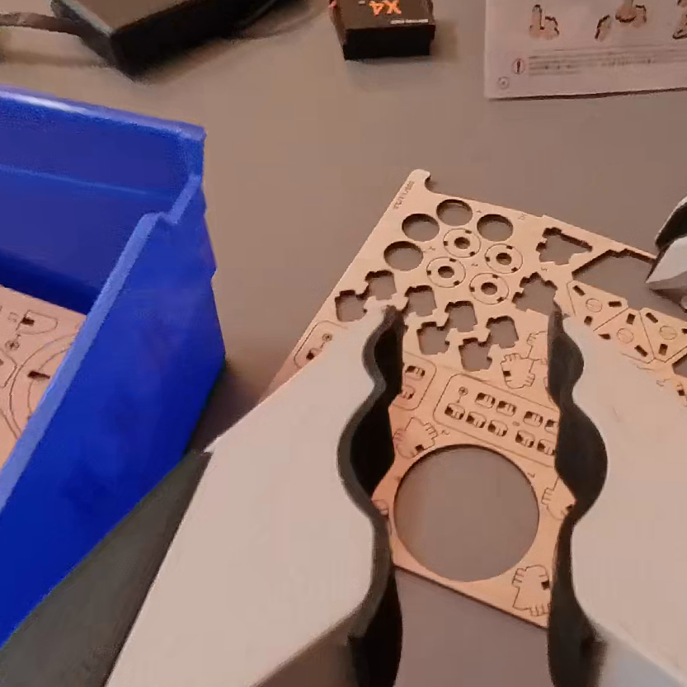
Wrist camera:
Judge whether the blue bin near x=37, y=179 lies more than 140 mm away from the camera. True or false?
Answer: True.
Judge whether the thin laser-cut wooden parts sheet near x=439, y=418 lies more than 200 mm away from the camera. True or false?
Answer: True.
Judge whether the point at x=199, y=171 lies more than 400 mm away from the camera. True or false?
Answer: False.
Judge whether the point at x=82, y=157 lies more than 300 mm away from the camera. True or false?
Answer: False.
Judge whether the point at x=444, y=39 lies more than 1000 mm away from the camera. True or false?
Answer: False.
